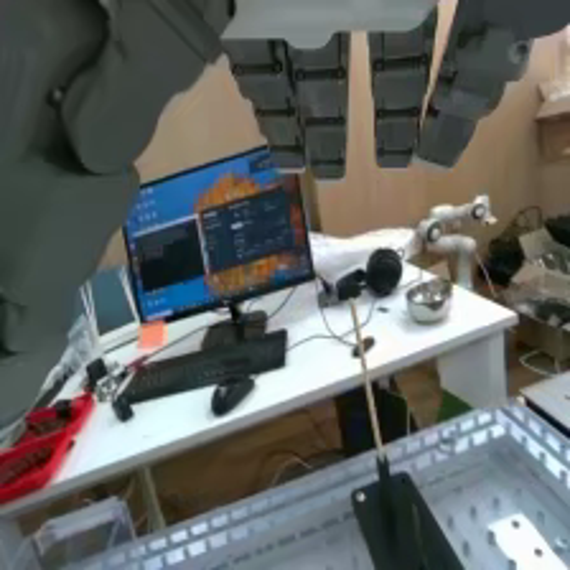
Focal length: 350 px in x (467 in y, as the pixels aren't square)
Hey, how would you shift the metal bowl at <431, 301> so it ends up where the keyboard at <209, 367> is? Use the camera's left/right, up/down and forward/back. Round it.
left by 0.54 m, then down by 0.13 m, then forward by 0.08 m
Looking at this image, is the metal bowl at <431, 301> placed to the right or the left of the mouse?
right
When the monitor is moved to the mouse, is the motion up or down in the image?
down
